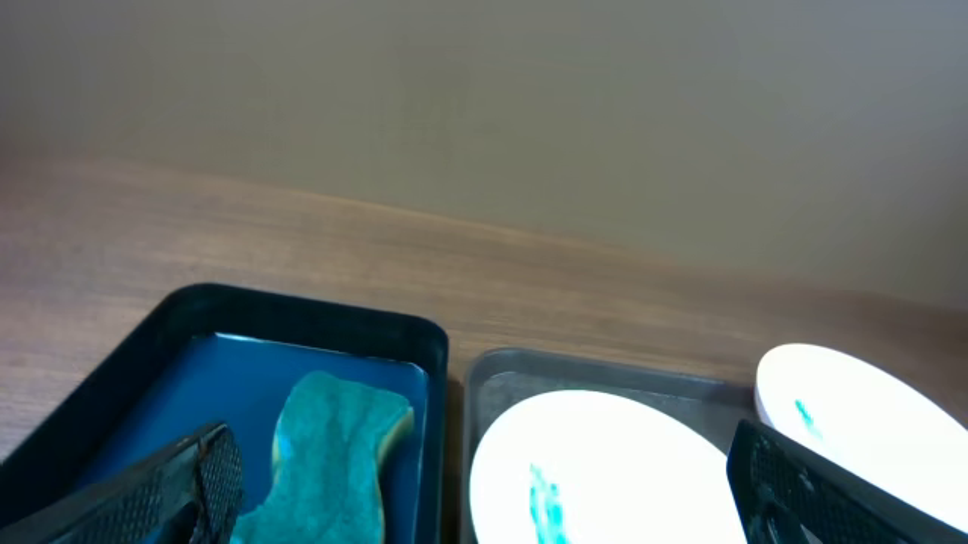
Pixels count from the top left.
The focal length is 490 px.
Question: Please report the left/right offset of the green sponge located at (344, 420) from the gripper. In mm, please.
Answer: left by 77 millimeters

Question: What is the depth gap between the gripper fingertips and the green sponge located at (344, 420), along the approach direction only in mm?
Answer: 133 millimeters

